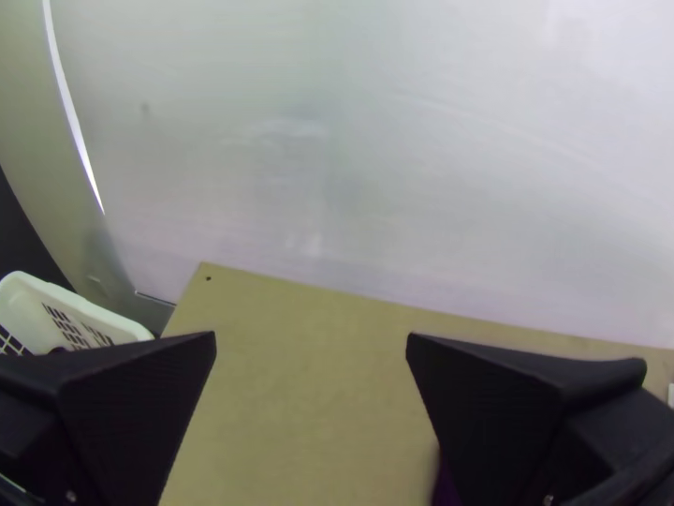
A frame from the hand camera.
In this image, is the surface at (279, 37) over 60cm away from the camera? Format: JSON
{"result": false}
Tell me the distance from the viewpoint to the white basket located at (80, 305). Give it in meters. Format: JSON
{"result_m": 0.342}
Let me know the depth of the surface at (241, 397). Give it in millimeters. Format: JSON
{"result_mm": 311}
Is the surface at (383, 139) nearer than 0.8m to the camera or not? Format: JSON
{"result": true}
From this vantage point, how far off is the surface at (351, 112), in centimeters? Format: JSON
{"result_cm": 37.7}
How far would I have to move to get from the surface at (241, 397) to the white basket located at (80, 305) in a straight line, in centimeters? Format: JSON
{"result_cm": 27.2}
